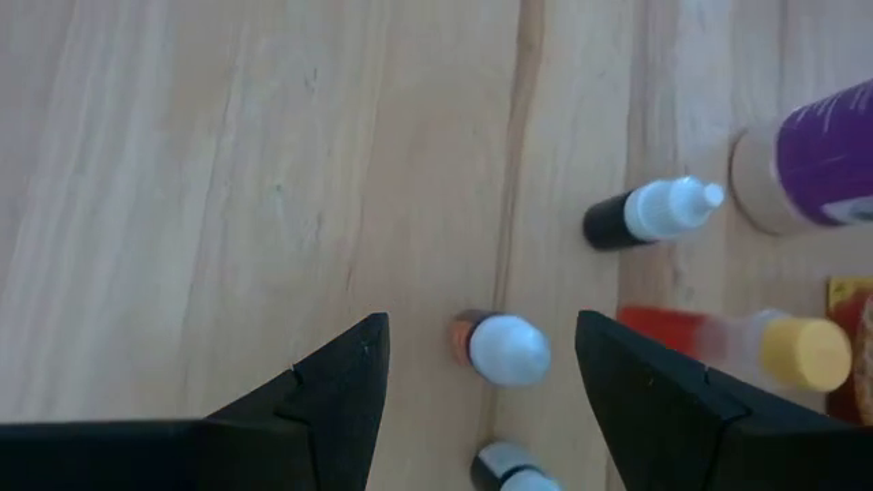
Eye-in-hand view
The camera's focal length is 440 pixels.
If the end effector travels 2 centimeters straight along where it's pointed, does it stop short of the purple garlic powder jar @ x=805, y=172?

yes

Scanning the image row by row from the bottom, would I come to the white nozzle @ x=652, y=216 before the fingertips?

no

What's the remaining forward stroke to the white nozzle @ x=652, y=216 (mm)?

27 millimeters

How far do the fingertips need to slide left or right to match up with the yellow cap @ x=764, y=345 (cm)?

right by 6.7 centimeters

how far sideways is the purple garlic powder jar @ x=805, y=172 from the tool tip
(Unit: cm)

right by 11.3 centimeters

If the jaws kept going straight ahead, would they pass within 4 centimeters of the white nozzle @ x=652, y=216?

no

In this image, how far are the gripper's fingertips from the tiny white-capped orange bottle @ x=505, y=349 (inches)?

0.3 inches

